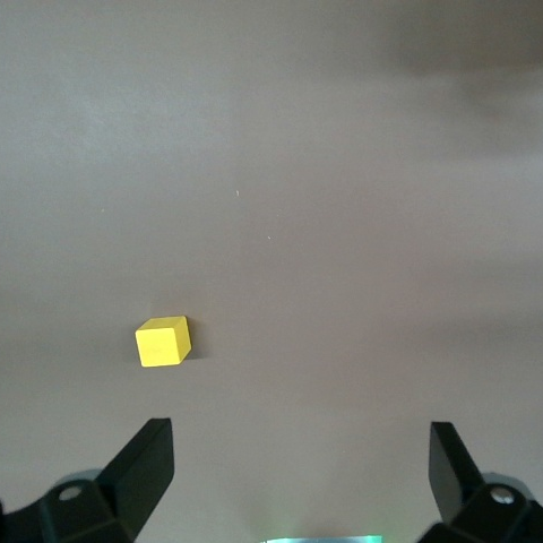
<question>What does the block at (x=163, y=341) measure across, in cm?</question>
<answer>6 centimeters</answer>
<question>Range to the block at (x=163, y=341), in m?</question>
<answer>0.54 meters</answer>
